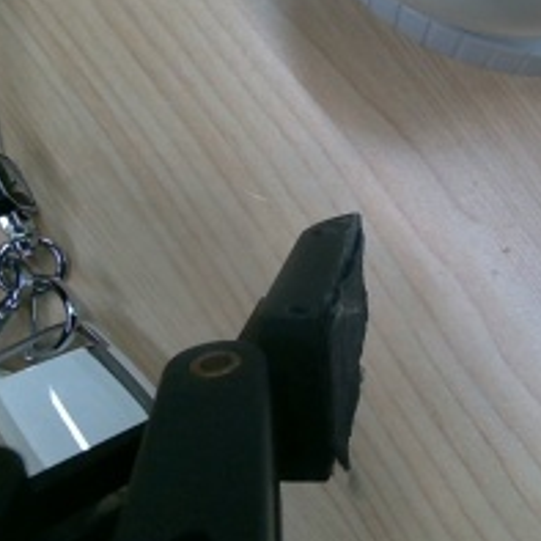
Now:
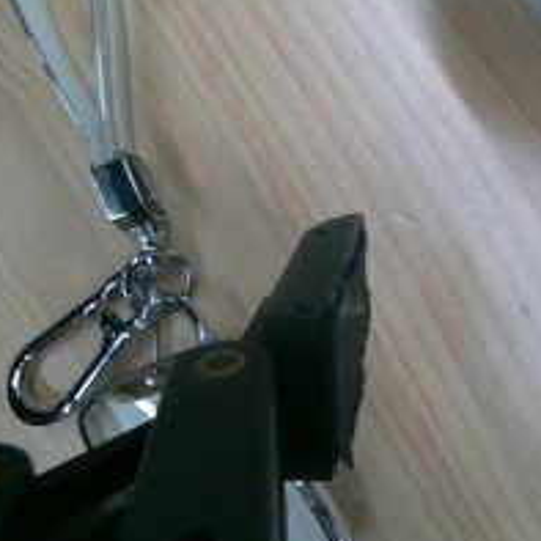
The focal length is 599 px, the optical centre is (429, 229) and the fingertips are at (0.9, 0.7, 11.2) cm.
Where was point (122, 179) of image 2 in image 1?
out of view
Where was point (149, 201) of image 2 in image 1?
[14, 193]
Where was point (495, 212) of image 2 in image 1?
[340, 184]
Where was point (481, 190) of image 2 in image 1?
[326, 165]
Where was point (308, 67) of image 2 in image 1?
[161, 66]
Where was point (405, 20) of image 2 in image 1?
[246, 19]
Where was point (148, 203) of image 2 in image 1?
[13, 194]
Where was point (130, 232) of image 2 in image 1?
out of view
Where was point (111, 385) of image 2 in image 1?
out of view
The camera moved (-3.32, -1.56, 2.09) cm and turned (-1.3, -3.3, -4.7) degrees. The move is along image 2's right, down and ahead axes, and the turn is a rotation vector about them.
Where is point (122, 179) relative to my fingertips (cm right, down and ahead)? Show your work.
In image 1: out of view, so can't triangulate
Estimated depth ~ 14.0 cm
Right of the camera = (x - centre x) * depth / focal length = (122 - 429) * 14.0 / 599 = -7.2 cm
Down from the camera = (y - centre y) * depth / focal length = (179 - 229) * 14.0 / 599 = -1.2 cm
From the fingertips = (right, down, depth) - fingertips = (-7.2, -1.2, 14.0) - (0.9, 0.7, 11.2) = (-8.1, -1.9, 2.8) cm
Is that point where the fingertips would close? no
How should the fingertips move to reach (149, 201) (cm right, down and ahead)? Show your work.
In image 1: (14, 193)
Lens distortion: small
Corrected for the turn = (14, 193) rotated by (1.3, 3.3, 4.7) degrees = (67, 150)
Disparity in x = 67 - 149 = -82 px
Pixels from centre = 67 - 429 = -362 px
Depth = (focal length * move right - pixels from centre * move ahead) / disparity = (599 * (-3.32) - (-362) * 2.09) / (-82) = (-1988.68 - (-756.58)) / (-82) = -1232.1 / (-82) = 15.0 cm
Right of the camera = (x - centre x) * depth / focal length = (149 - 429) * 15.0 / 599 = -7.0 cm
Down from the camera = (y - centre y) * depth / focal length = (201 - 229) * 15.0 / 599 = -0.7 cm
From the fingertips = (right, down, depth) - fingertips = (-7.0, -0.7, 15.0) - (0.9, 0.7, 11.2) = (-7.9, -1.4, 3.8) cm
Is that point where the fingertips would close? no
